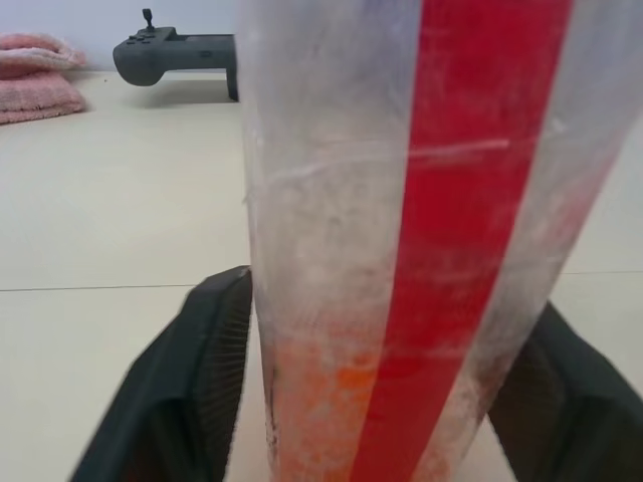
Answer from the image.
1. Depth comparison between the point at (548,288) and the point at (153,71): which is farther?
the point at (153,71)
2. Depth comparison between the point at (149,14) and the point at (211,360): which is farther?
the point at (149,14)
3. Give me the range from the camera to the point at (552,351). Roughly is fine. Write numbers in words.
six centimetres
